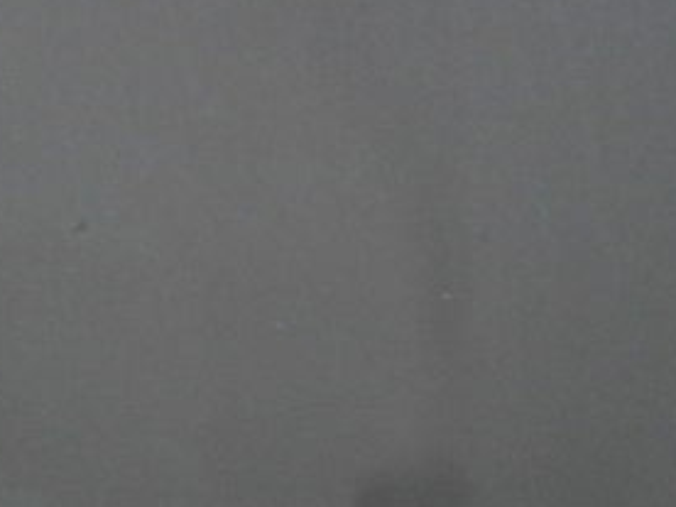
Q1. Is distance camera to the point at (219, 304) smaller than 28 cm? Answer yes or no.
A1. yes

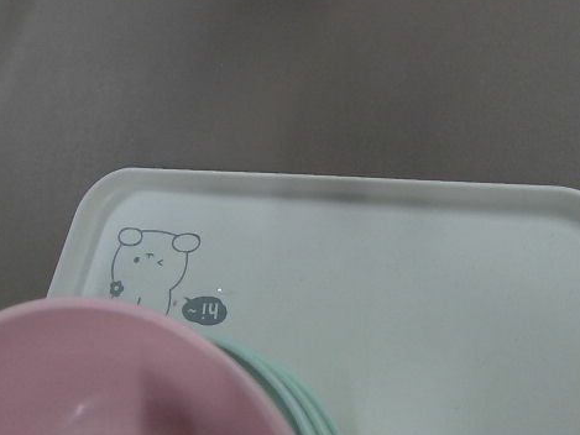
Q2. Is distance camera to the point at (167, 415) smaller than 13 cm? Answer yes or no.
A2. no

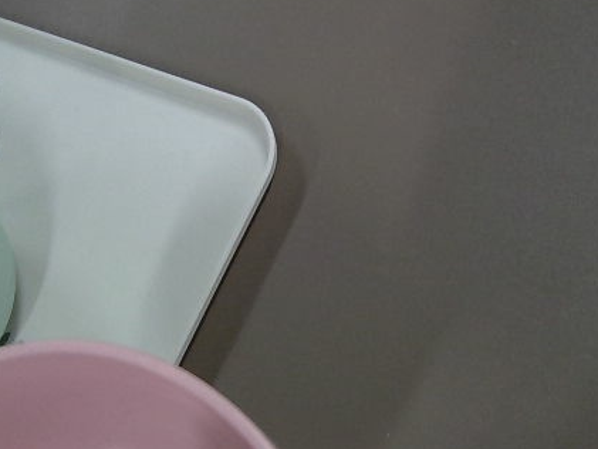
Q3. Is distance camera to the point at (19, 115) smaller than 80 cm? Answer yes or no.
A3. yes

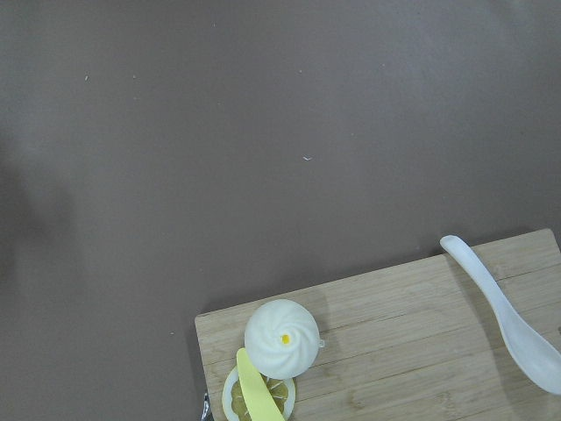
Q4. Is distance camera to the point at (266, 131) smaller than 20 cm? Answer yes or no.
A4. no

